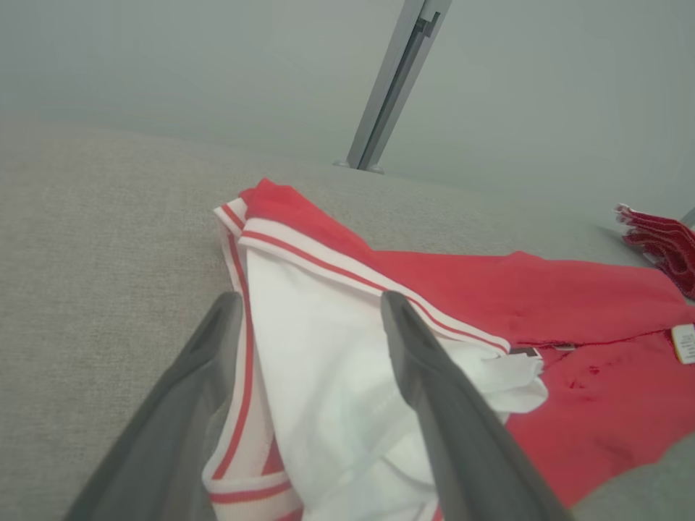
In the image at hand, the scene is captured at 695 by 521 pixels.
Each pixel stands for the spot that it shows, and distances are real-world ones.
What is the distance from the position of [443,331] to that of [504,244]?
17.8cm

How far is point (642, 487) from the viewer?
19.2 cm

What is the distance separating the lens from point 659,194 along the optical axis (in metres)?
0.912

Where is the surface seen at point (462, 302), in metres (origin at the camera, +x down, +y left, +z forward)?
(0.027, -0.074, 0.235)

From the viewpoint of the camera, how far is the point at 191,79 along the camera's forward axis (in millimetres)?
506

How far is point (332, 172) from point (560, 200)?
2.390ft

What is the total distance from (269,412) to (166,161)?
221 millimetres

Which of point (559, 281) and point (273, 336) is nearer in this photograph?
point (273, 336)

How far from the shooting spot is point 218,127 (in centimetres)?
56.3

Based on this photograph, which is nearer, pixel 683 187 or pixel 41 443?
pixel 41 443

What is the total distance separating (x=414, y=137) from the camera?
679 millimetres

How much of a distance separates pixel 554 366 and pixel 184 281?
219 millimetres

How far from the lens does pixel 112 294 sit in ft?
0.543

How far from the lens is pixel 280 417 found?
12.4 cm

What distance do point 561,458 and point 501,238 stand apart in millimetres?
214

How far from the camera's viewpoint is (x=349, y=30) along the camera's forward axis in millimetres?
525

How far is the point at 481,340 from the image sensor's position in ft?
0.653

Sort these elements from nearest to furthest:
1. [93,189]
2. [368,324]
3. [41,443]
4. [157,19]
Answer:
1. [41,443]
2. [368,324]
3. [93,189]
4. [157,19]

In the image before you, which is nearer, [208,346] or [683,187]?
[208,346]

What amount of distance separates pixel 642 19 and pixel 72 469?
35.83 inches

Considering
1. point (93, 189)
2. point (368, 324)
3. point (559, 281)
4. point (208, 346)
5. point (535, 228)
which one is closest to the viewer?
point (208, 346)

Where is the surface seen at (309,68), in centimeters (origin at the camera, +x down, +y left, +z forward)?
(-29.0, 5.8, 54.4)

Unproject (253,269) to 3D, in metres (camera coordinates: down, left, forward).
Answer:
(0.004, 0.047, 0.172)
